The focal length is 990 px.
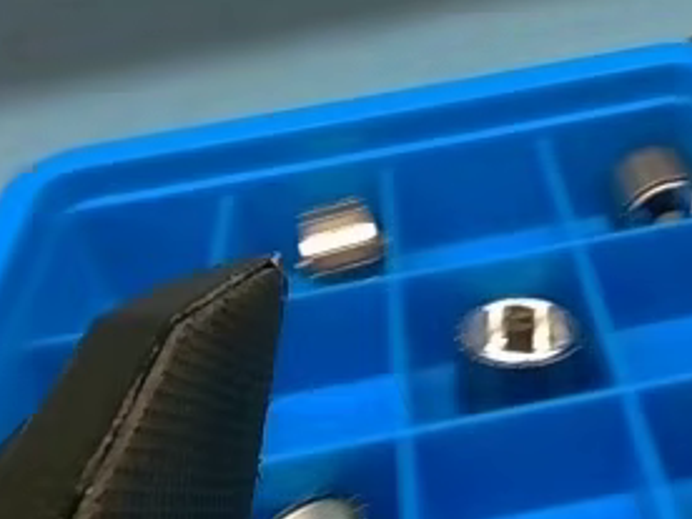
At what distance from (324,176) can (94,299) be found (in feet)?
0.270

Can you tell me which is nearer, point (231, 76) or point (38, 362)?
point (38, 362)

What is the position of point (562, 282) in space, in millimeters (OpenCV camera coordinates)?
(62, 7, 279)

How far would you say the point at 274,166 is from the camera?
33.4 cm

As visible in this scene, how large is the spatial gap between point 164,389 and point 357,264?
0.230 meters

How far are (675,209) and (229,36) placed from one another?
308mm

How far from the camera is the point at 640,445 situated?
230 mm

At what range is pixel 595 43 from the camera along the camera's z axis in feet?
1.481

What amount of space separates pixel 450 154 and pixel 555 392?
100 millimetres

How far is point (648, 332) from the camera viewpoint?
28.7 cm

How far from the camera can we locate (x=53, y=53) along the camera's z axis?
560mm

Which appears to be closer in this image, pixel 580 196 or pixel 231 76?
pixel 580 196

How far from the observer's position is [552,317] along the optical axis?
26.7 centimetres

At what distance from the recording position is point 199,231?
1.107 ft

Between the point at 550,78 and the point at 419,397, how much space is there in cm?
11.7

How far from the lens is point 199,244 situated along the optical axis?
338 millimetres

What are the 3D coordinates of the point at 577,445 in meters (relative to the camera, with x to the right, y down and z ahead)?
(0.057, 0.046, 0.243)

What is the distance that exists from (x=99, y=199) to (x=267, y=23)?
0.231 m

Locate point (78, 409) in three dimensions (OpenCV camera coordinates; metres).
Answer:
(-0.019, 0.010, 0.076)

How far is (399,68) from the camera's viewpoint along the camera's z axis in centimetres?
47.1
